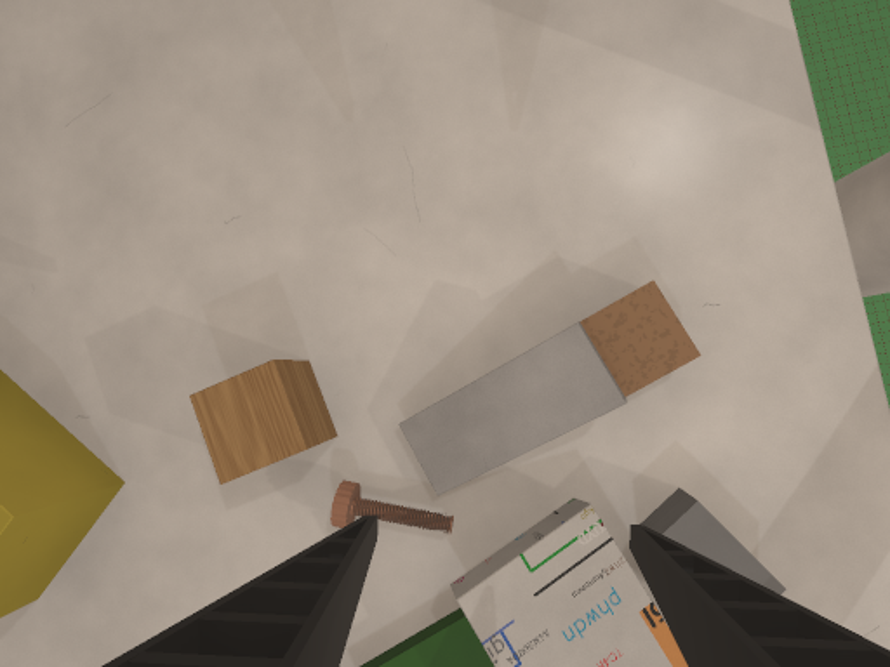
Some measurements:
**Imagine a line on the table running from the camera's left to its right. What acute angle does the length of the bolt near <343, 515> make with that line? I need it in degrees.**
9 degrees

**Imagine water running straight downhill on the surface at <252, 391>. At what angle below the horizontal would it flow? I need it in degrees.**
0 degrees

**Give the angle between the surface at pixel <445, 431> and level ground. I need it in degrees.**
15 degrees

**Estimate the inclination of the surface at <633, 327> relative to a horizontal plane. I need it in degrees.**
0 degrees

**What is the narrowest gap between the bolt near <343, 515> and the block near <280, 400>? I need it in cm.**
2.3 centimetres

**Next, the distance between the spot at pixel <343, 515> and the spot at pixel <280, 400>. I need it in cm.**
6.9 centimetres

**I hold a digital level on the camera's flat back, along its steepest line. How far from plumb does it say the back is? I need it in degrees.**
82 degrees

